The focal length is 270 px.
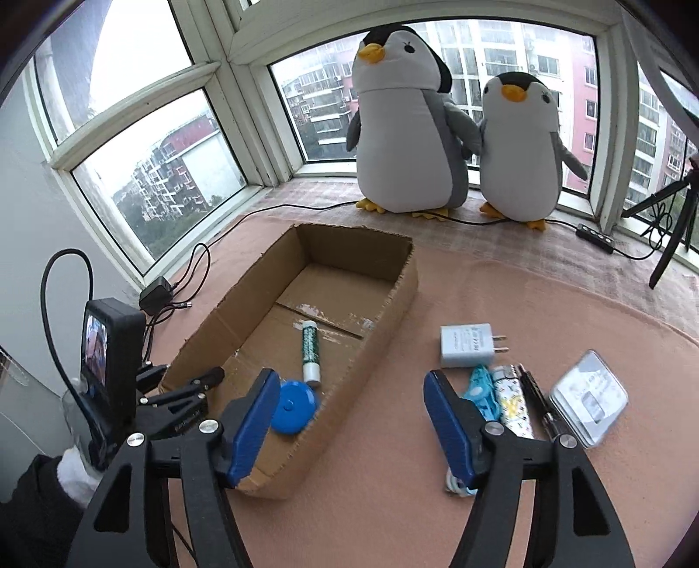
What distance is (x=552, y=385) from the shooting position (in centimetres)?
18.6

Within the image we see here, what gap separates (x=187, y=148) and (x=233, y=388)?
1.809ft

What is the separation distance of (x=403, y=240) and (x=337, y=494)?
0.242 meters

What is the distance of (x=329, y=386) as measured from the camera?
244 millimetres

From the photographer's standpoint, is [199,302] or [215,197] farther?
[215,197]

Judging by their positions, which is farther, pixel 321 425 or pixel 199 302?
pixel 199 302

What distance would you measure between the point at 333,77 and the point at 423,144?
0.956 feet

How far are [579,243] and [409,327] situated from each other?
0.956 feet

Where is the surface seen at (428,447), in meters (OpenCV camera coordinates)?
(0.063, 0.117, 0.190)

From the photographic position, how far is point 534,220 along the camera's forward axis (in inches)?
12.15

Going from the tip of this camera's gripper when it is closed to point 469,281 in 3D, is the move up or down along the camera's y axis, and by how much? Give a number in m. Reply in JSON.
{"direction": "up", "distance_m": 0.061}

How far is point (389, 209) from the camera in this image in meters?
0.403

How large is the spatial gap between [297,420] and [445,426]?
160 mm

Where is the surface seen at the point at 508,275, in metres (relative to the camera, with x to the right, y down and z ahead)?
(0.185, -0.032, 0.276)

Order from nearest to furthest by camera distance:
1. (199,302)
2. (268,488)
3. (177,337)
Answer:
(268,488)
(177,337)
(199,302)

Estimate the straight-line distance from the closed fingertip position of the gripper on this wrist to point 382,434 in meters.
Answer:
0.110

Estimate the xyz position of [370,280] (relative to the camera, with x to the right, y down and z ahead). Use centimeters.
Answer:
(2.3, -2.6, 31.7)

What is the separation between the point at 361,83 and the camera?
0.277 metres

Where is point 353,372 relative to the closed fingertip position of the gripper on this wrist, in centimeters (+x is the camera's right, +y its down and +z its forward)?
(0.1, 1.4, 6.4)

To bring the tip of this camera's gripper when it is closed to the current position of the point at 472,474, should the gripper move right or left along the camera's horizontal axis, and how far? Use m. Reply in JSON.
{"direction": "right", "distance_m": 0.032}

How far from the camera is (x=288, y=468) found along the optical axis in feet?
0.507

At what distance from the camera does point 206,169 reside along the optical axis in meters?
0.525

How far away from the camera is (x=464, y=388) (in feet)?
0.701

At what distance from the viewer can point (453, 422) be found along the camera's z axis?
0.077m

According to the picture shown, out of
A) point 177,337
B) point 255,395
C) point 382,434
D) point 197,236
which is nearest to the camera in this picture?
point 255,395

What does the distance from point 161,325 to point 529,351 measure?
529 millimetres

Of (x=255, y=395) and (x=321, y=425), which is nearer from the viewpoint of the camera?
(x=255, y=395)
